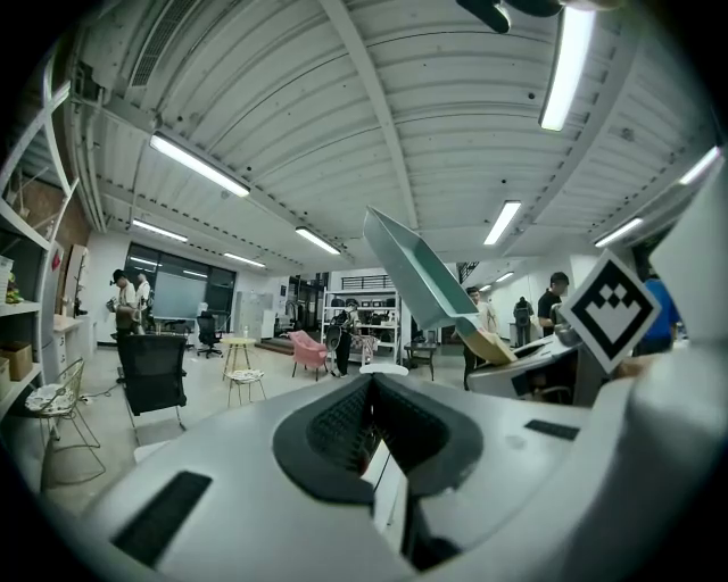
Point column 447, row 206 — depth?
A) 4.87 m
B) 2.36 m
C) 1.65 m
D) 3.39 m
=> B
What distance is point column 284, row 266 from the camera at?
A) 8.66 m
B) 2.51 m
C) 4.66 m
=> C
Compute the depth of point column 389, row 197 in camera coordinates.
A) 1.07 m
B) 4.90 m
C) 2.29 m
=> C
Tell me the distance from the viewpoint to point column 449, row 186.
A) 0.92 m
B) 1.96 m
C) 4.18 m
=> B
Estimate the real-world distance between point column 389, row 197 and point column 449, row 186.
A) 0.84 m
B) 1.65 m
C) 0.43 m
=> A
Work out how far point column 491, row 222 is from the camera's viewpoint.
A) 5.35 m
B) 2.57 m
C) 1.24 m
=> B
